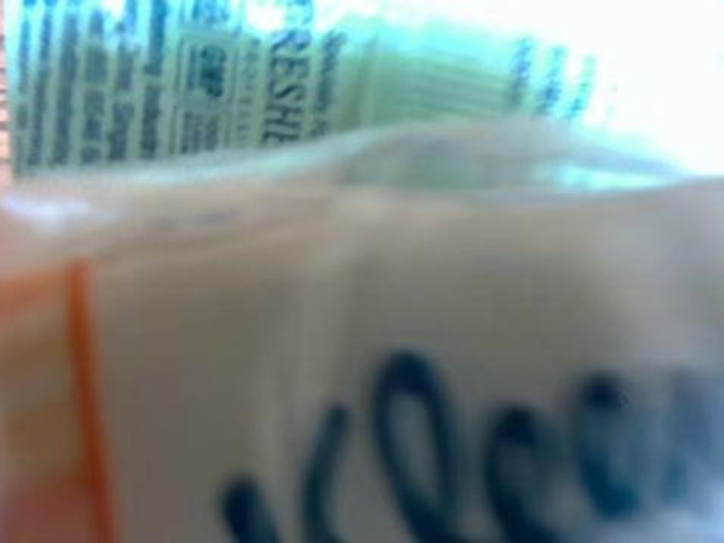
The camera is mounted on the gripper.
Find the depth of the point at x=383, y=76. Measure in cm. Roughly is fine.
Measured from the camera, the point at x=383, y=76 is 15 cm away.

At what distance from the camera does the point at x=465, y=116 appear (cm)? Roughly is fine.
By my estimate, the point at x=465, y=116 is 15 cm from the camera.

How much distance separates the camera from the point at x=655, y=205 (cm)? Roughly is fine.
The distance between the lens and the point at x=655, y=205 is 17 cm.

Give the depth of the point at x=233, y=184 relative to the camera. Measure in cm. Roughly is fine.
In camera coordinates, the point at x=233, y=184 has a depth of 14 cm.

